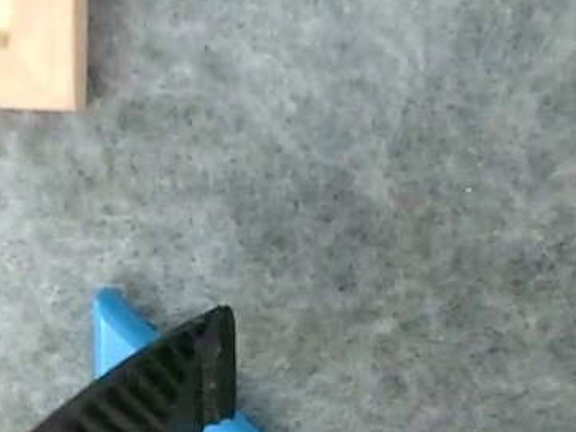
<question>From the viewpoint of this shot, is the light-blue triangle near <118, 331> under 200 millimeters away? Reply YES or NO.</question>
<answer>YES.</answer>
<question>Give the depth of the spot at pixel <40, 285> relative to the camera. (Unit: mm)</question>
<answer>Depth: 138 millimeters.</answer>
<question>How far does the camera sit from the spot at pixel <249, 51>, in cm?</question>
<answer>Around 13.2 centimeters.</answer>
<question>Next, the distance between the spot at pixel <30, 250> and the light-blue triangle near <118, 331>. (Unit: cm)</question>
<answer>Somewhere around 2.4 centimeters.</answer>
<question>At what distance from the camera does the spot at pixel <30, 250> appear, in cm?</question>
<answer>The camera is 13.6 centimeters from the spot at pixel <30, 250>.</answer>
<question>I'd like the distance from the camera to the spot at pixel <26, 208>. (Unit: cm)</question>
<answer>It's roughly 13.5 centimeters from the lens.</answer>
